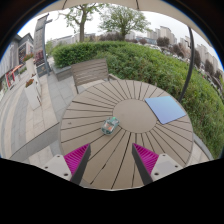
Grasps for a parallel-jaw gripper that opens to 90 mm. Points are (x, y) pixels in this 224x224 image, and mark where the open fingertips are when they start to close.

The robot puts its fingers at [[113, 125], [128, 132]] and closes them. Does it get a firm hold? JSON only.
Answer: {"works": false, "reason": "finger_hits_object"}

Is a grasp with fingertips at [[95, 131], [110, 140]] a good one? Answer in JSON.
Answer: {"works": false, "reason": "misses"}

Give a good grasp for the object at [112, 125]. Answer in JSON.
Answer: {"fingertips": [[103, 122], [117, 129]]}

